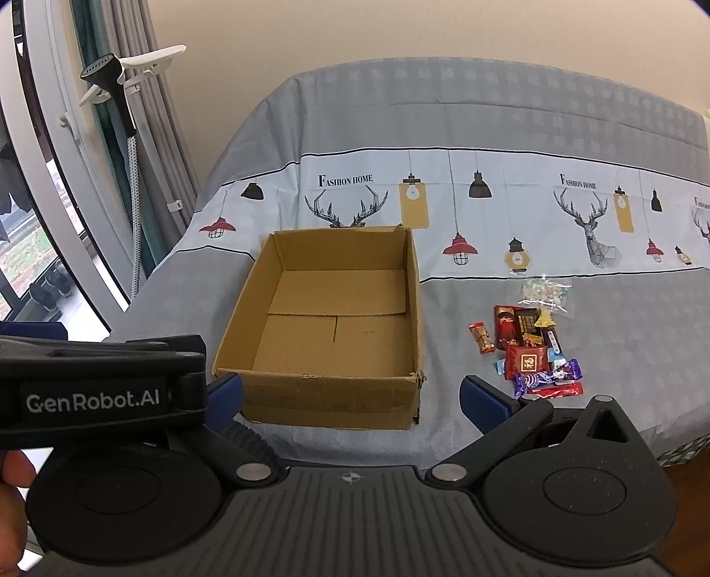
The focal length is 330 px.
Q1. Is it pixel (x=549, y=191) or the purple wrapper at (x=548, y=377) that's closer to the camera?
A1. purple wrapper at (x=548, y=377)

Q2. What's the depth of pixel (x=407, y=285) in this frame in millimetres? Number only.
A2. 645

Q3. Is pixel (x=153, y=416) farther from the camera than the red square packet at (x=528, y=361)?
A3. No

